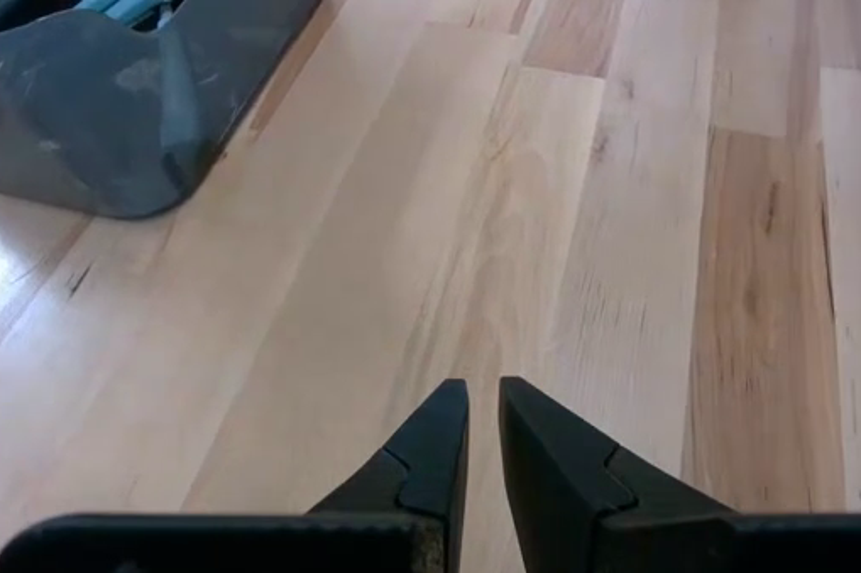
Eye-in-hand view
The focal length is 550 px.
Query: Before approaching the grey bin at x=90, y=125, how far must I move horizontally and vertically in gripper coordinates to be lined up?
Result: 11.8 centimetres to the left / 5.1 centimetres up.
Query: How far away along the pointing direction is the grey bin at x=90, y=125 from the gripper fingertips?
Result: About 8.1 centimetres.
